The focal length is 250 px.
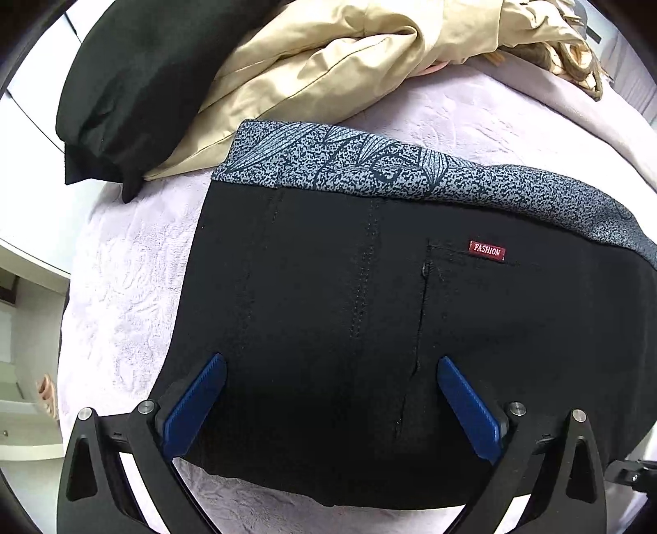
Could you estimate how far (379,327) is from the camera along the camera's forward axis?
112 mm

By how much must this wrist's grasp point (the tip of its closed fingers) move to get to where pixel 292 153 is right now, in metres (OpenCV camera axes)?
(-0.021, -0.107, 0.000)

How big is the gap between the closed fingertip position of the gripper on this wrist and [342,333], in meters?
0.02

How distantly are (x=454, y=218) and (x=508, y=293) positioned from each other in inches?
1.97

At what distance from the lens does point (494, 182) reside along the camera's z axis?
112 mm

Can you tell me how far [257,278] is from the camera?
12.4 centimetres

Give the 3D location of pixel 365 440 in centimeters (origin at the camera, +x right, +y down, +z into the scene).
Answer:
(1.6, 7.4, 10.0)

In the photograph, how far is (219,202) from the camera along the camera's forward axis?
0.14 m

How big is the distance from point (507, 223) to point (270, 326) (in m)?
0.14

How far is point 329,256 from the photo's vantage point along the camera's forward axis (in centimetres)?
12.2

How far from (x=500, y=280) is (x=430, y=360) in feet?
0.19

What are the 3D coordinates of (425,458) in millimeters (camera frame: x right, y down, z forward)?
(46, 85, 94)

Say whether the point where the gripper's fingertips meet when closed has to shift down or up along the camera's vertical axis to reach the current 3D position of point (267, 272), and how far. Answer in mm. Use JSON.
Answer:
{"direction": "up", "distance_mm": 39}

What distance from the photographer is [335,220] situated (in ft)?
0.41

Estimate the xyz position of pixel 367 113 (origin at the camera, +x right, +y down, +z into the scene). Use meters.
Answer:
(0.027, -0.117, 0.149)

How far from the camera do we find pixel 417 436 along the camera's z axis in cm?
9.7

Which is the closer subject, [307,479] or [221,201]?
[307,479]

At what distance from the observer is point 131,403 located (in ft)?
0.38

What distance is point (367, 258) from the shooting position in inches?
4.72

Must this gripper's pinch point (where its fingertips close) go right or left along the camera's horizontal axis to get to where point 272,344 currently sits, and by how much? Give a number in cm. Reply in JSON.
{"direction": "left", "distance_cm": 2.7}

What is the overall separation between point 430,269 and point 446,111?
0.12m

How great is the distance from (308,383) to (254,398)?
2.9 cm

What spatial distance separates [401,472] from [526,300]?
4.31 inches
